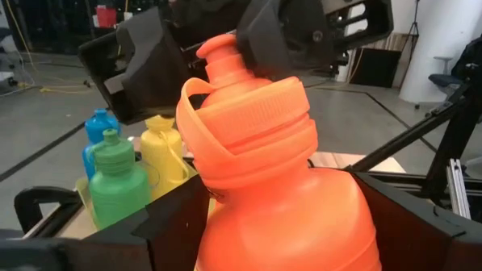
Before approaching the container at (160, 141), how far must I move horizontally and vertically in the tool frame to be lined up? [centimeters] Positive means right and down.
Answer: [-17.7, 9.5]
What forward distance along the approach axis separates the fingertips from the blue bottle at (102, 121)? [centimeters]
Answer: 27.8
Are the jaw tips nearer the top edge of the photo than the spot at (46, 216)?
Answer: yes
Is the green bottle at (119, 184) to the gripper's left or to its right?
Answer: left
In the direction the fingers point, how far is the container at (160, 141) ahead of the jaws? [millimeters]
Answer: 309
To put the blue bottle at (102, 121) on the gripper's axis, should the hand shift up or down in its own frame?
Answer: down
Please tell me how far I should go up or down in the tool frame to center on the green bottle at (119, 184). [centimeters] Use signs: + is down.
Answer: 11.1
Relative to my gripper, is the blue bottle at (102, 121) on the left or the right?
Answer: left
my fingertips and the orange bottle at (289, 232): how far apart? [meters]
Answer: 0.033
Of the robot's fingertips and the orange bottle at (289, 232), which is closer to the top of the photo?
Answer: the robot's fingertips
